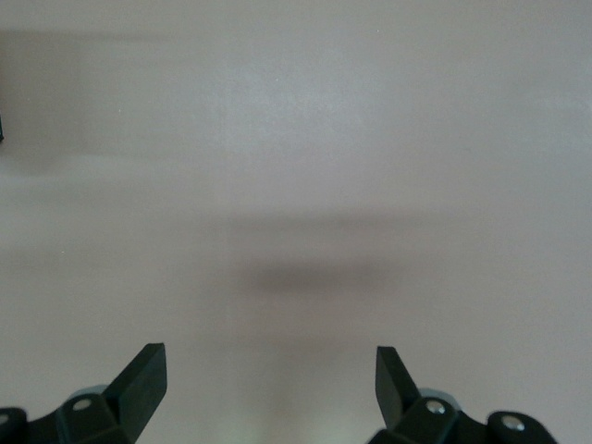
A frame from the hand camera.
**Question:** Check whether the distance from the camera to the point at (254, 288) exceeds 29 centimeters.
**Answer:** Yes

**Question:** distance from the point at (166, 116) to the point at (30, 265), in cm? Digits only.
**Answer:** 33.4

**Question:** More than 20 centimeters between the camera and the point at (166, 116)?
**Answer:** Yes

**Question:** Depth to the point at (70, 144), please. Report lengths in cm. Digits only.
**Answer:** 54.3

**Question:** Camera-to-point at (277, 228) range, in cm? Digits only.
**Answer:** 56.5

